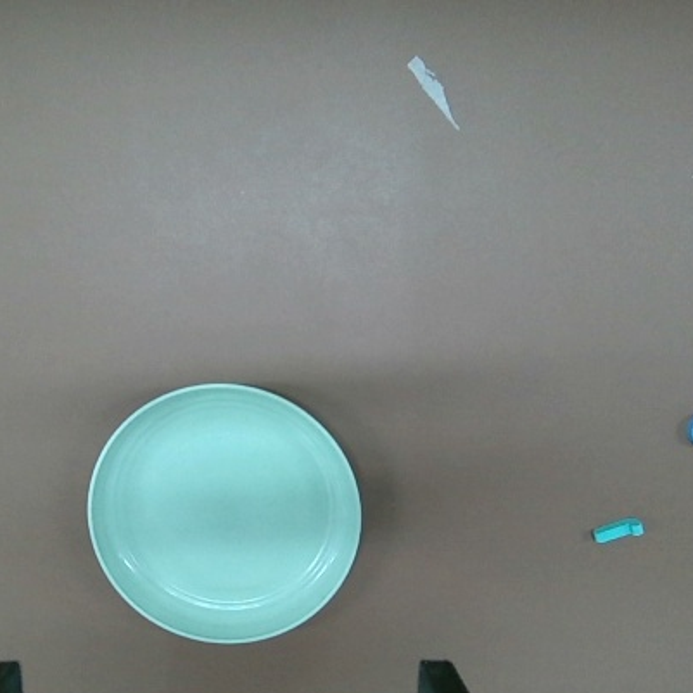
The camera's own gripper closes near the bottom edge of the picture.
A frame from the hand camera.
how much do i slide the jaws over and up or down so they're lined up on the white scrap
[metres] Leave out the unit. Count right and up as positive. [+0.114, +0.268]
Would you say the green plate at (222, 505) is less than 0.5 meters from the gripper's fingertips? Answer yes or no. Yes.
Question for the scene: gripper goes 0.1 meters ahead in its facing direction — is the white scrap still beyond it? Answer yes or no. Yes.
